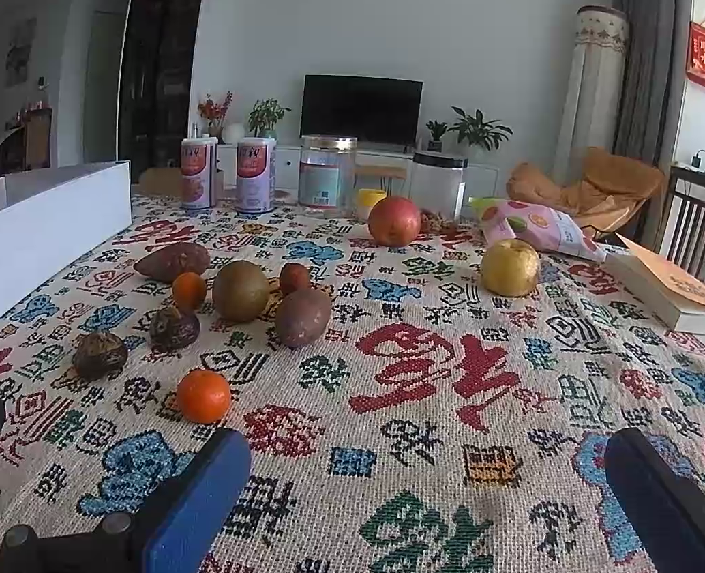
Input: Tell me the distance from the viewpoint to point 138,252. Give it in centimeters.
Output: 49.1 cm.
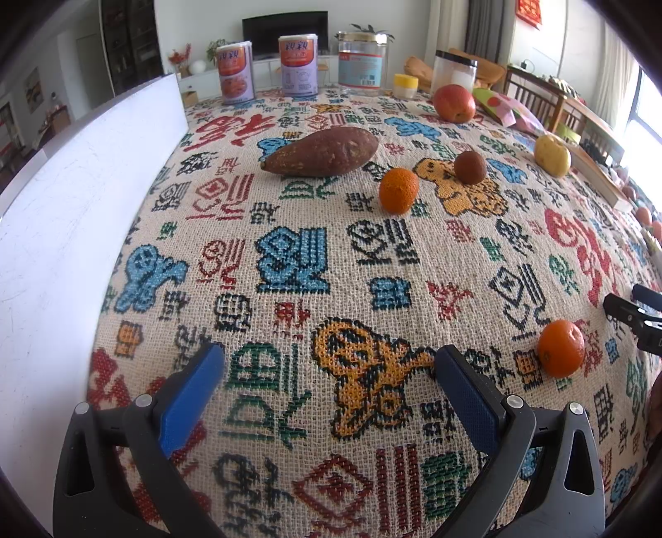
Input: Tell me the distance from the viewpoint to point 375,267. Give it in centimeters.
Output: 14.4 cm.
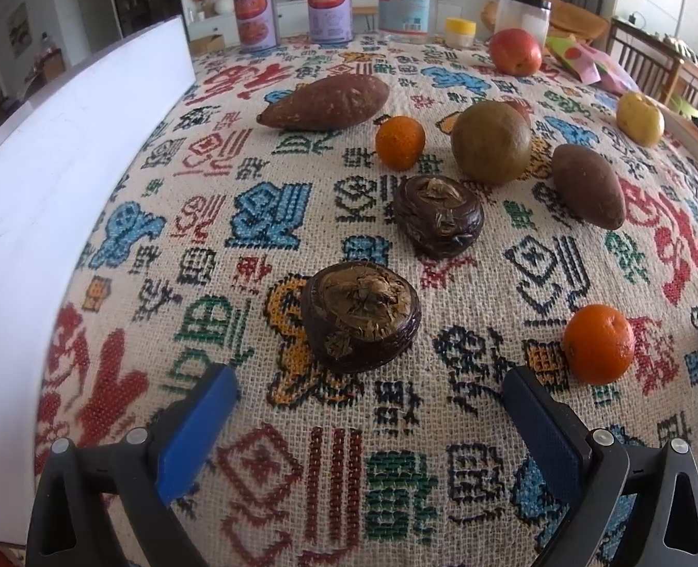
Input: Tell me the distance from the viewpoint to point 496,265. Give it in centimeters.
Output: 13.8 cm.
